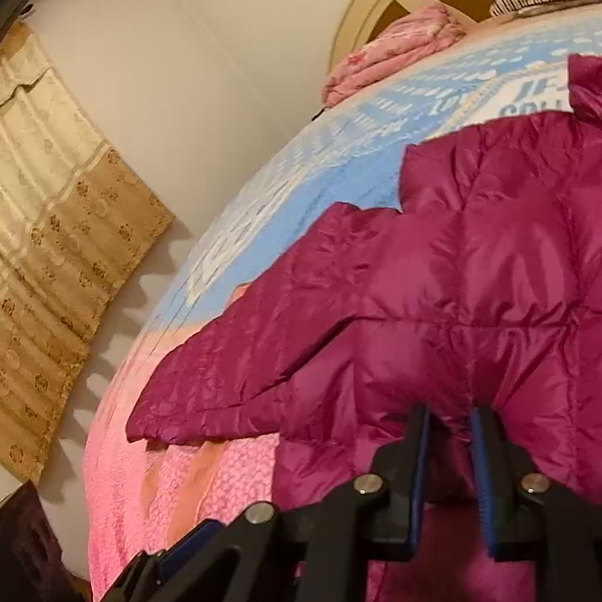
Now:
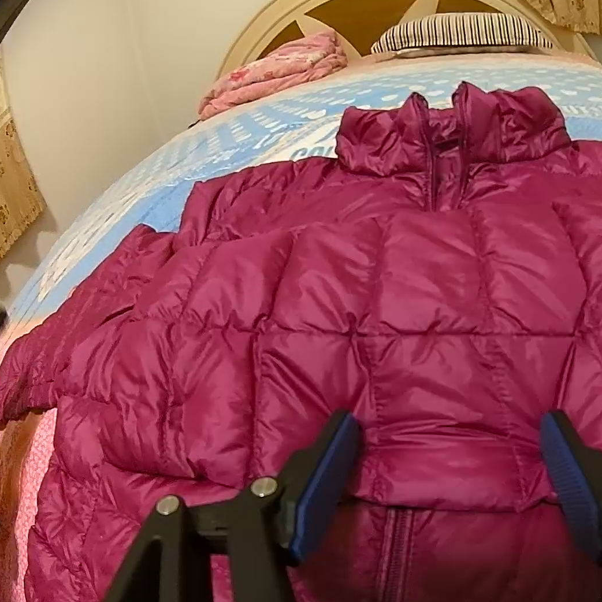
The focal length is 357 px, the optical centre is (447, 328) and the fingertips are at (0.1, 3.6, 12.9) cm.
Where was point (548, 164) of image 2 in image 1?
out of view
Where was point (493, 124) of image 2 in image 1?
out of view
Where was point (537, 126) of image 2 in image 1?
out of view
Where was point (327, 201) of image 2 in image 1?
out of view
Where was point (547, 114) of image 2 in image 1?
out of view
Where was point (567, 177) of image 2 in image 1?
out of view
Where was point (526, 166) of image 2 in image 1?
out of view
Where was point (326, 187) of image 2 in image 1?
[591, 145]
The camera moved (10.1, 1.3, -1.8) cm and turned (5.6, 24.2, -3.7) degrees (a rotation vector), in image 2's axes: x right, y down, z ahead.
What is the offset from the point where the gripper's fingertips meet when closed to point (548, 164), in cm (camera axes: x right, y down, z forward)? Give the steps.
In image 1: out of view, so can't triangulate
Depth by eye ≈ 22.9 cm
Right of the camera ≈ 7.3 cm
Down from the camera ≈ -11.7 cm
From the fingertips = (right, down, depth) - fingertips = (7.3, -11.7, 22.9) - (0.1, 3.6, 12.9) = (7.2, -15.3, 10.0) cm
Is that point where the fingertips would close? no
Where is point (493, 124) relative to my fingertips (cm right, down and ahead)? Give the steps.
In image 1: out of view, so can't triangulate
Depth by eye ≈ 21.3 cm
Right of the camera ≈ 3.2 cm
Down from the camera ≈ -13.9 cm
From the fingertips = (right, down, depth) - fingertips = (3.2, -13.9, 21.3) - (0.1, 3.6, 12.9) = (3.1, -17.5, 8.4) cm
Is that point where the fingertips would close? no
